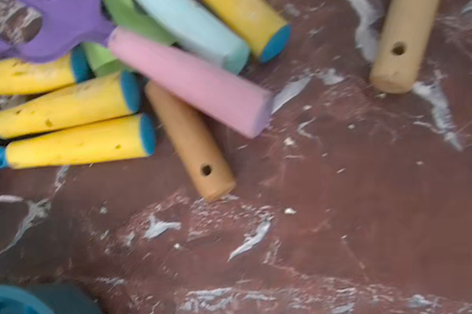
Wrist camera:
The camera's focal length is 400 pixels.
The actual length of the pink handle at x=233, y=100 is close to 10.4 cm.
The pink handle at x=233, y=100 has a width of 2.3 cm.
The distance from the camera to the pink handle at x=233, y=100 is 21.2 cm.
